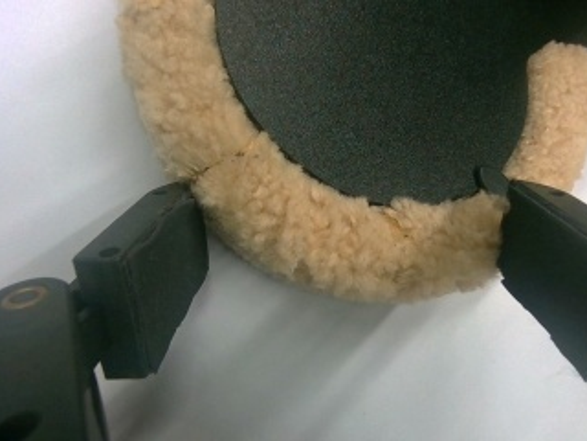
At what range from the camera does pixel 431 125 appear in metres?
0.097

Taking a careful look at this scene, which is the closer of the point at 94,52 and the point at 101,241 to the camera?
the point at 101,241

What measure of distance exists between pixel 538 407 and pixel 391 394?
53 mm

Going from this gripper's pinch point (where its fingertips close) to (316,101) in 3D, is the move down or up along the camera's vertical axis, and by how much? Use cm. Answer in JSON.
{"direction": "up", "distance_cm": 2.3}

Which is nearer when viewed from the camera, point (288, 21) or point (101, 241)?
point (101, 241)

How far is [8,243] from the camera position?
98 millimetres

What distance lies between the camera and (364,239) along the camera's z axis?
8.4 centimetres

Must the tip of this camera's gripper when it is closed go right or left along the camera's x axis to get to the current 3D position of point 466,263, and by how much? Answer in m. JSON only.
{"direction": "right", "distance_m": 0.026}

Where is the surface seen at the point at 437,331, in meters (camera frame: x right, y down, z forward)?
(0.044, 0.034, 0.118)

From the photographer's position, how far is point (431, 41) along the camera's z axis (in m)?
0.102

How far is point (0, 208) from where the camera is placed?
9.9 centimetres

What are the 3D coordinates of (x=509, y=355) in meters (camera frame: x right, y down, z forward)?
(0.070, 0.044, 0.122)

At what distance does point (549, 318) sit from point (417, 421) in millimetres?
54

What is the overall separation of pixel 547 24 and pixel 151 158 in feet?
0.403

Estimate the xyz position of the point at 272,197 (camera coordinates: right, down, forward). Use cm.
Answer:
(-0.4, -0.5, 8.2)

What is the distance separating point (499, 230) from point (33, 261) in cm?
11.0

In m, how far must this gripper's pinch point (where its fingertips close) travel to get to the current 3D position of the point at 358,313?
0.032

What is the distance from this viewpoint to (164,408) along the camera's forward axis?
9.7 centimetres

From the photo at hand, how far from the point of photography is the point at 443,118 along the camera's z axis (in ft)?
0.322

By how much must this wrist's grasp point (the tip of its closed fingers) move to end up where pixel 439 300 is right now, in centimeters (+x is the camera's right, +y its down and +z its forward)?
(3.2, 2.9, 1.3)

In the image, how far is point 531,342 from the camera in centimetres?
12.5

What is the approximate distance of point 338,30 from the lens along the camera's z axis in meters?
0.096

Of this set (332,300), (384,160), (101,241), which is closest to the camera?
(101,241)

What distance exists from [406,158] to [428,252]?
23mm

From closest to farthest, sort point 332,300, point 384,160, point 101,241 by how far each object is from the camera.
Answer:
point 101,241 → point 384,160 → point 332,300

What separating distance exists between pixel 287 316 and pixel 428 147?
5.8cm
